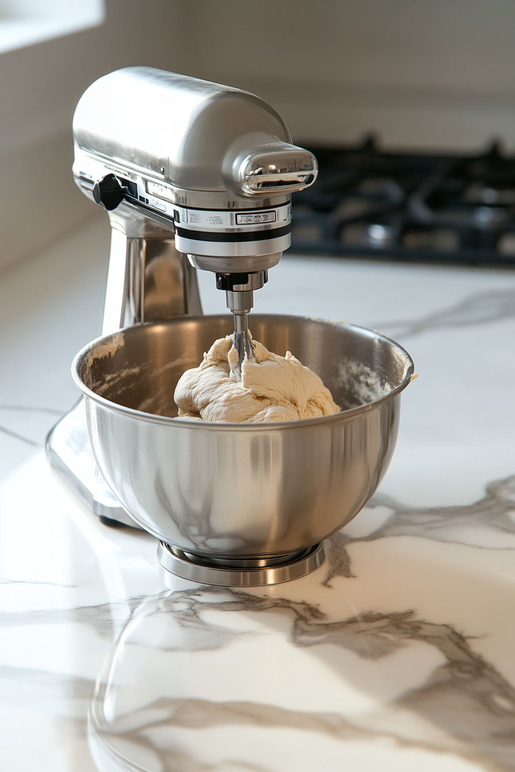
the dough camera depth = 0.952 meters
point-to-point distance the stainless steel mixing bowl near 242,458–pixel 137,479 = 0.078 meters
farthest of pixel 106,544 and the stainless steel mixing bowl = Pixel 106,544
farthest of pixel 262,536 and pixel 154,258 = Pixel 154,258
